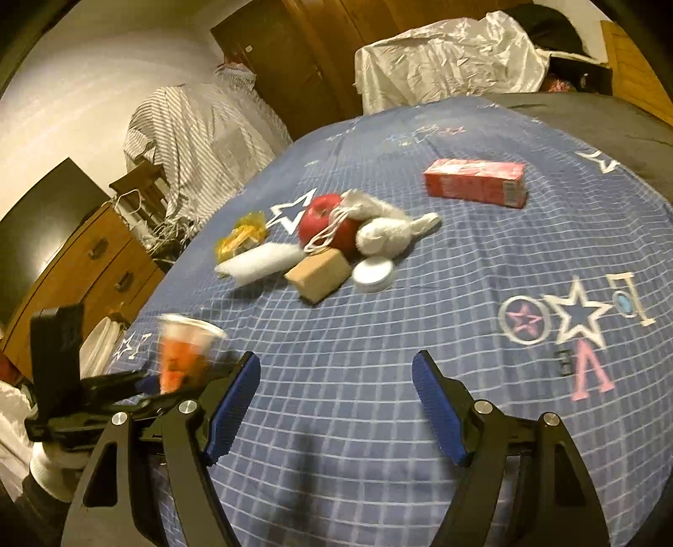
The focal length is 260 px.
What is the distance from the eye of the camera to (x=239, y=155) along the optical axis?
4.358 feet

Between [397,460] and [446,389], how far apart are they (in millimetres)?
65

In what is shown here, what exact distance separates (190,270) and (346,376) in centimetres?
38.5

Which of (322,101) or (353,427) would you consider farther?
(322,101)

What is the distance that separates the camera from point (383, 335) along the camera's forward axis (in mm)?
179

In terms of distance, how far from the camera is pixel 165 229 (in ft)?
3.45

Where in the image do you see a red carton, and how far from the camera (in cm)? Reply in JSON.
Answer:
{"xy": [475, 183], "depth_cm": 23.9}

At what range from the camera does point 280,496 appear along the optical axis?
118 millimetres

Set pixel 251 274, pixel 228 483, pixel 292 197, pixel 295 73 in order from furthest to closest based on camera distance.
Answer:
pixel 295 73
pixel 292 197
pixel 251 274
pixel 228 483

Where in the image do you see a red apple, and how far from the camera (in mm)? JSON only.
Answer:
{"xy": [323, 216], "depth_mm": 242}

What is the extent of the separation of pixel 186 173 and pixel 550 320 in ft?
4.83

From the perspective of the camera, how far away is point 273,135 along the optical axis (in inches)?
68.29

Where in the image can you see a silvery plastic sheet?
(451, 58)

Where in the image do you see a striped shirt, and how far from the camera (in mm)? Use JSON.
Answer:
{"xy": [197, 138], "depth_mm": 1095}

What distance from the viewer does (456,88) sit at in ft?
2.98

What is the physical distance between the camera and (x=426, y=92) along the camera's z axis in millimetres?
986

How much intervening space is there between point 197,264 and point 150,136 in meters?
1.33

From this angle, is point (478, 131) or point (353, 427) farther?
point (478, 131)

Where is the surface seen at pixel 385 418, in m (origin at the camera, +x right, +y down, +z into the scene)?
(0.029, 0.075, 0.135)

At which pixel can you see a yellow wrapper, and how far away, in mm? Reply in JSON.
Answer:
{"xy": [242, 237], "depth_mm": 346}

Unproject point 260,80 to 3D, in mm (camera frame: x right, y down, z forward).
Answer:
(-716, -1992, 1808)

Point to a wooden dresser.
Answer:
[85,269]

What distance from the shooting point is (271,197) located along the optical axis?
51.9 centimetres
